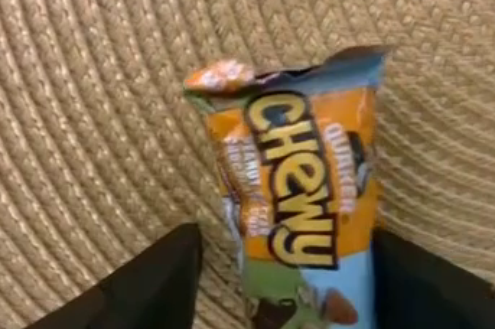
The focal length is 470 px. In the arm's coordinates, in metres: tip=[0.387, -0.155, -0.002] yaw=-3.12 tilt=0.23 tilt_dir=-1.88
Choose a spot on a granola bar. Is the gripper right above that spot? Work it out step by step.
Granola bar: at (289, 173)
Going straight down, the gripper lands at: (289, 250)
Offset right in the image ≈ -0.004 m
Offset up in the image ≈ 0.022 m
Image right, in the arm's axes = (cos(yaw), sin(yaw)) = (cos(-3.12), sin(-3.12)) = (-1.000, -0.022)
Image up, in the arm's axes = (-sin(yaw), cos(yaw)) = (0.022, -1.000)
Move = offset right * image right + offset up * image up = -0.004 * (-1.000, -0.022) + 0.022 * (0.022, -1.000) = (0.004, -0.022) m
New position = tip + move = (0.387, -0.155) + (0.004, -0.022) = (0.391, -0.177) m
Distance to move = sqrt(0.004^2 + (-0.022)^2) = 0.022 m
Lined up (within 0.02 m)? 0.022 >= 0.02, so no
